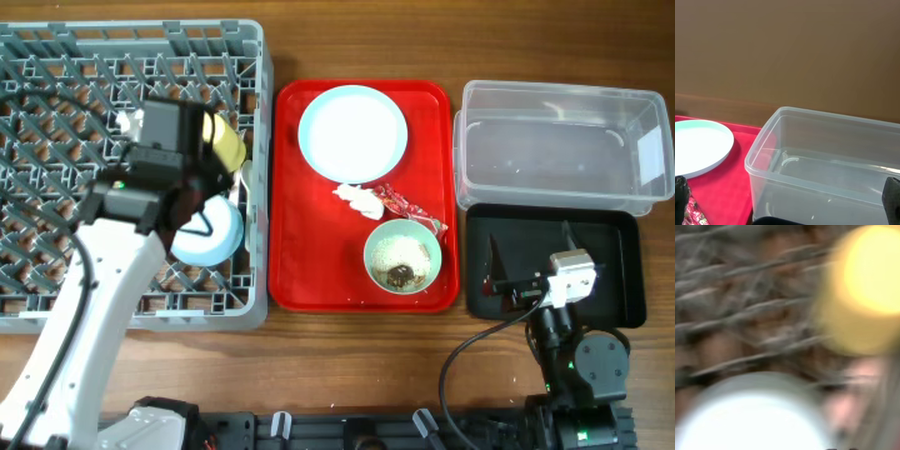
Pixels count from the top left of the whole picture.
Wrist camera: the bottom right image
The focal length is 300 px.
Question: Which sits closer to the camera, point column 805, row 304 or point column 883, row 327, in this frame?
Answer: Point column 883, row 327

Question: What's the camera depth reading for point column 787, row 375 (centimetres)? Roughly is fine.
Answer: Approx. 26 cm

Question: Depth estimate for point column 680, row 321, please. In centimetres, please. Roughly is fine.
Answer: Approx. 27 cm

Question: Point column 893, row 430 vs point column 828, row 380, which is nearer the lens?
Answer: Point column 893, row 430

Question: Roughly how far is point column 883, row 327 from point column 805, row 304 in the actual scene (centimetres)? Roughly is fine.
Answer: Approx. 10 cm

